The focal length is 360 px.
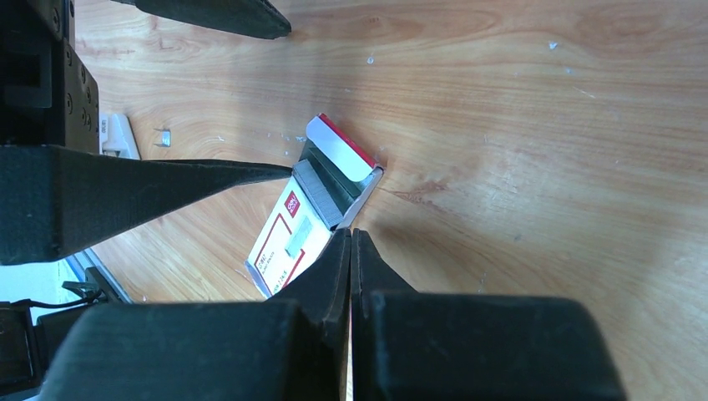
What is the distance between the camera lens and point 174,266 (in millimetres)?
299

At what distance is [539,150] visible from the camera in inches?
4.32

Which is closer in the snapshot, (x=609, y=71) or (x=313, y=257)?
(x=609, y=71)

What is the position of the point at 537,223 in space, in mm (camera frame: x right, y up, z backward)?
(59, -8, -112)

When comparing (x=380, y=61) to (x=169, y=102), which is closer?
(x=380, y=61)

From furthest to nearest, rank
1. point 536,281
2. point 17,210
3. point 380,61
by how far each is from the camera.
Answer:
1. point 380,61
2. point 536,281
3. point 17,210

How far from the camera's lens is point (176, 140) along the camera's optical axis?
0.278 m

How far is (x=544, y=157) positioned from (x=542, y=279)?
38 mm

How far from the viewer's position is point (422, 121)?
0.136m

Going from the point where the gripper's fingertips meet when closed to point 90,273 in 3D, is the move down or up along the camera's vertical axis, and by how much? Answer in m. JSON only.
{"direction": "down", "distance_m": 0.075}

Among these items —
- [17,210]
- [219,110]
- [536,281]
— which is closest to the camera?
[17,210]

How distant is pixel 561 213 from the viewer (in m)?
0.107

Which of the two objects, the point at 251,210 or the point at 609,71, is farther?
the point at 251,210

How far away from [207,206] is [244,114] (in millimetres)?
78

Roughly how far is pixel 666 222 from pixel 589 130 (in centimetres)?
3.0

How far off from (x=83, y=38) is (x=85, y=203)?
0.476 meters

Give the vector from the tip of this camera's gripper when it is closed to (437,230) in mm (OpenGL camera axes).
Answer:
(39, 6, 14)

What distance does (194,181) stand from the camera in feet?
0.388

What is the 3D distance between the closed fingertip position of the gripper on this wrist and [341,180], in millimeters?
26

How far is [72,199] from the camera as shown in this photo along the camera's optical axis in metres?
0.070

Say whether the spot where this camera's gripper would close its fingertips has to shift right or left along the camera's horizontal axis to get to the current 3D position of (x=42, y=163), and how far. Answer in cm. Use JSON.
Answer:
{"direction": "left", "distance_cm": 5.1}

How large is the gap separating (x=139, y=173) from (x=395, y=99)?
9.4 centimetres

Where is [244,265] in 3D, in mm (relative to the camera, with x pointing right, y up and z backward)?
(-67, -42, -226)

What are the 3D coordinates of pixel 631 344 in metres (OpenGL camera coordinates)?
(0.078, -0.040, -0.098)

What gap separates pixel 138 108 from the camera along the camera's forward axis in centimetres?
32.5

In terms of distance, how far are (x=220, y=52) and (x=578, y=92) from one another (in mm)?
203

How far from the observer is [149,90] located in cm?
30.6
